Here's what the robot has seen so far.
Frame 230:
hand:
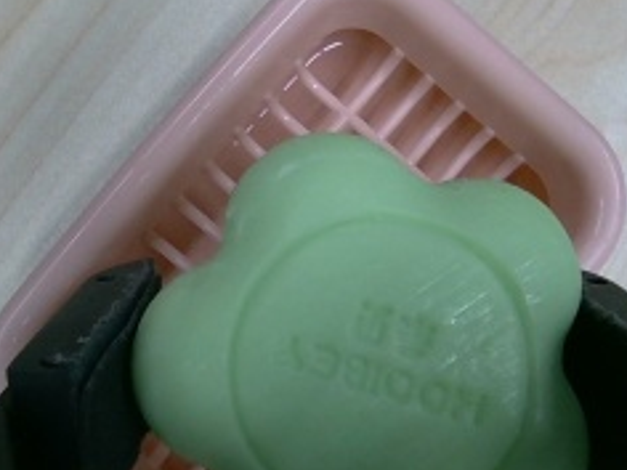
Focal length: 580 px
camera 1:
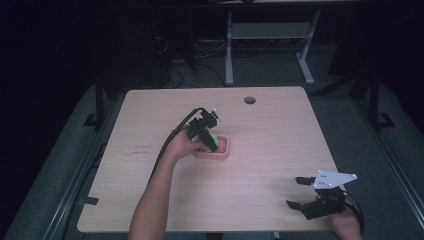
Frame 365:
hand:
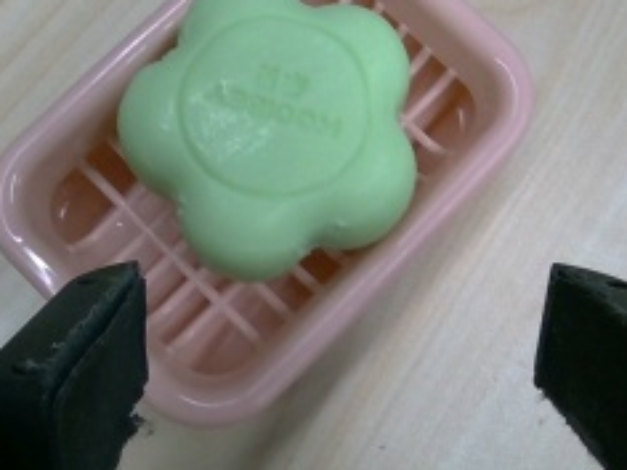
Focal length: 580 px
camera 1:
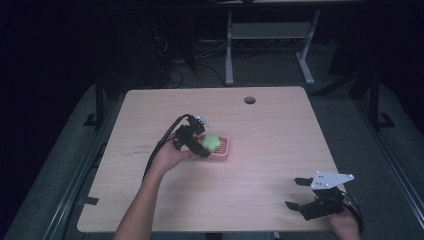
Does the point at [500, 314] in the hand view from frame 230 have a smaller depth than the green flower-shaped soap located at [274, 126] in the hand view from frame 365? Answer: yes
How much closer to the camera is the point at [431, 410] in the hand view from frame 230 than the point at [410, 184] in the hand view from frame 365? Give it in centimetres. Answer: 4.9 cm
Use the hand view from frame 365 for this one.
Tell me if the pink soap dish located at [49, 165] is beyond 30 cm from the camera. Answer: no
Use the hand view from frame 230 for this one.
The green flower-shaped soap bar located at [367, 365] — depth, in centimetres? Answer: 7.3 cm
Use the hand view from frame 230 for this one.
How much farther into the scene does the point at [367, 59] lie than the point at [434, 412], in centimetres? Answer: 7.2 cm
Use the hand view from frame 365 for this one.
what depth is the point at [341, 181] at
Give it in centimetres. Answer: 11.7 cm
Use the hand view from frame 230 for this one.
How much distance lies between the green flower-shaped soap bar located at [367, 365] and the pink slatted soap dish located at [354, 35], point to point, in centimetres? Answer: 9.3 cm
